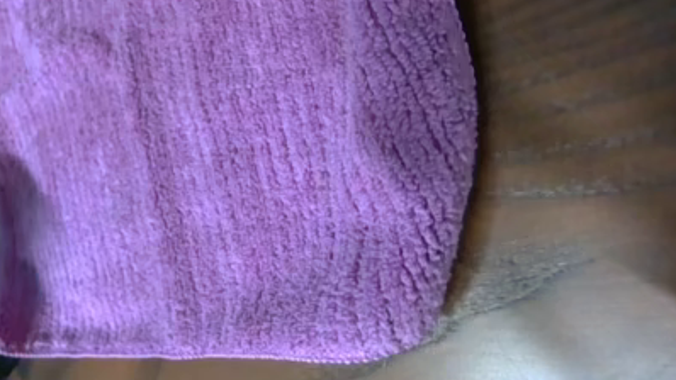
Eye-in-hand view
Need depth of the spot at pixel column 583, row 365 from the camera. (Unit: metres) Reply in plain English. In camera coordinates, the spot at pixel column 583, row 365 has a depth of 0.127 m.
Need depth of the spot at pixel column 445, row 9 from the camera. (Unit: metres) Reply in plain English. In camera coordinates, the spot at pixel column 445, row 9 has a depth of 0.129 m.
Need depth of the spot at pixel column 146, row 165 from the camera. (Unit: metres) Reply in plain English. In camera coordinates, the spot at pixel column 146, row 165 has a depth of 0.216 m.
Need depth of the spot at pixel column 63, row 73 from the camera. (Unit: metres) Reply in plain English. In camera coordinates, the spot at pixel column 63, row 73 has a depth of 0.248 m.
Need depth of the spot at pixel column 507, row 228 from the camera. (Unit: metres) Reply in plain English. In camera coordinates, the spot at pixel column 507, row 228 has a depth of 0.135 m.
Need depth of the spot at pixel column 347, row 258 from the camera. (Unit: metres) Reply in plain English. In camera coordinates, the spot at pixel column 347, row 258 has a depth of 0.152 m.
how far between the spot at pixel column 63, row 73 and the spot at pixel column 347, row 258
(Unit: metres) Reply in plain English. Going straight from the spot at pixel column 63, row 73 to the spot at pixel column 347, row 258 covers 0.178 m.
